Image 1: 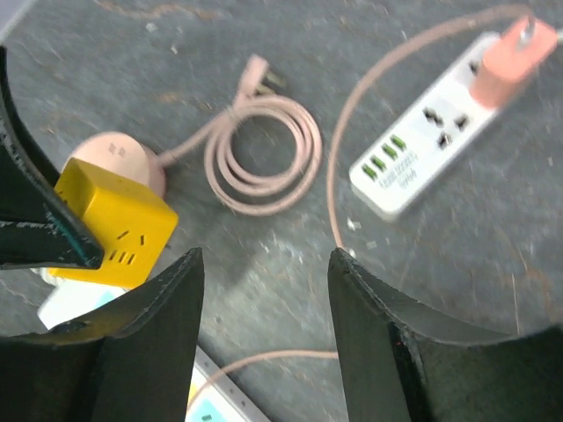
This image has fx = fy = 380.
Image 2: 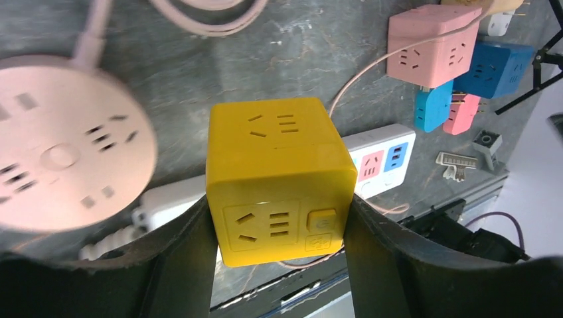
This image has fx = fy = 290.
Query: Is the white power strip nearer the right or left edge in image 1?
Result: right
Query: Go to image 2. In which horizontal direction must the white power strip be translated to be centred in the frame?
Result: right
